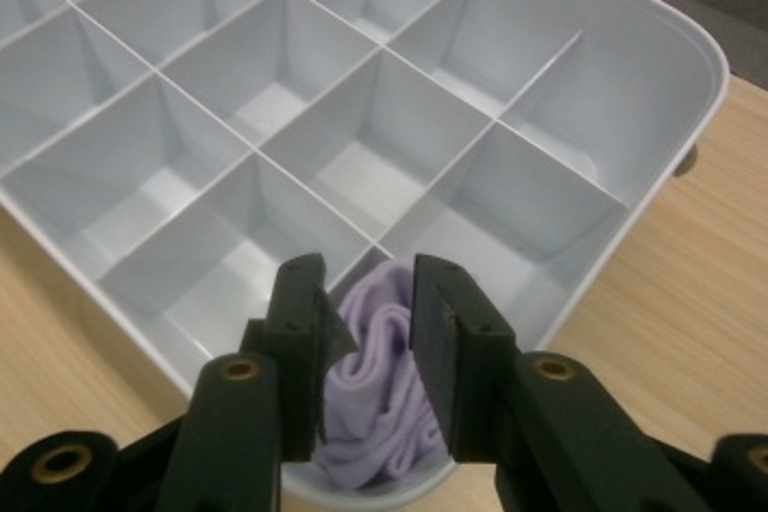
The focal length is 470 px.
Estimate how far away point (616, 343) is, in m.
0.217
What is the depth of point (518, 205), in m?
0.216
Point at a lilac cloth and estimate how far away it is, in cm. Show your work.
Location: (379, 421)
Endpoints: (350, 290), (382, 477)
Size in pixels = sqrt((382 - 350)^2 + (477 - 290)^2) = 190 px
True size: about 5.5 cm
Depth = focal length * true size / size in pixels = 470 * 5.5 / 190 = 13.6 cm
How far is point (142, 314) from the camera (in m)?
0.197
